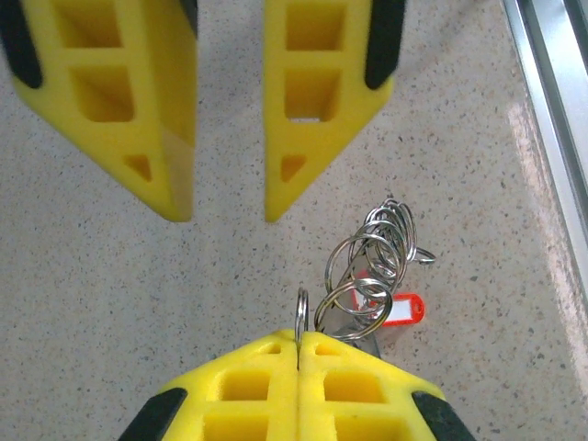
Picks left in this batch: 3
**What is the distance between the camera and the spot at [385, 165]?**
Approximately 29.7 cm.

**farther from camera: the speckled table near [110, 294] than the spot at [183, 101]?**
yes

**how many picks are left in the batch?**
There are 3 picks left in the batch.

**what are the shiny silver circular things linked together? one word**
Rings

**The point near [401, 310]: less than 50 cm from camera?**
yes

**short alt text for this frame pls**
Yellow grippers and linked key rings

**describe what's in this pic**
Two pairs of yellow gripper fingers over a speckled surface, with the lower pair closed at a chain of linked metal rings that has a red tag by it.

